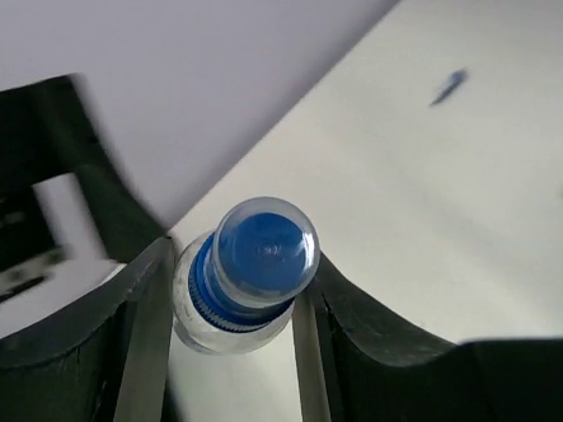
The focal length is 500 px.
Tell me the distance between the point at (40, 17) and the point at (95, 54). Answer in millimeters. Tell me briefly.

About 77 mm.

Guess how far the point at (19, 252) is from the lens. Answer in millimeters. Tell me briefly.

242 mm.

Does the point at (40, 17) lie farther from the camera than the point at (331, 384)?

yes

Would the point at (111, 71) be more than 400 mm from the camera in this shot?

yes

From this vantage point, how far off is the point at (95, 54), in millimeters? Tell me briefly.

I'd say 615 mm.

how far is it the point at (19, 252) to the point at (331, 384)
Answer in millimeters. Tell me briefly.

The distance is about 217 mm.

